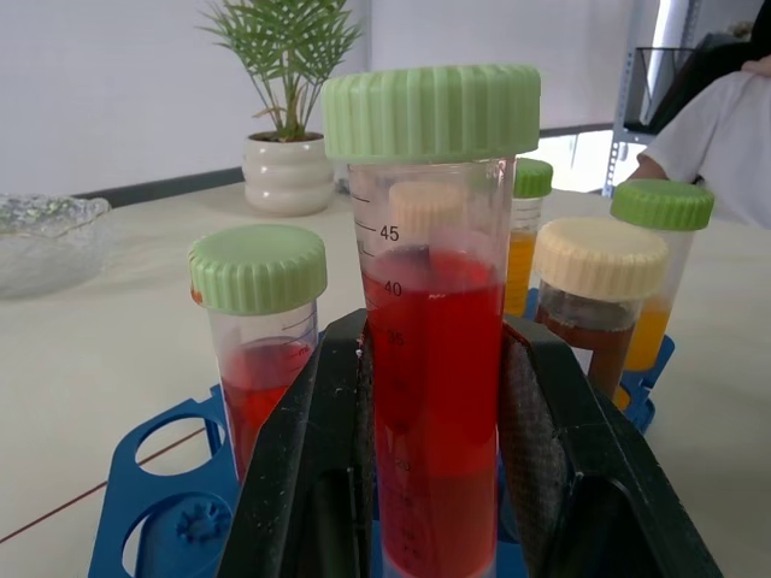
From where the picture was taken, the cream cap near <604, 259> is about 5 inches away.
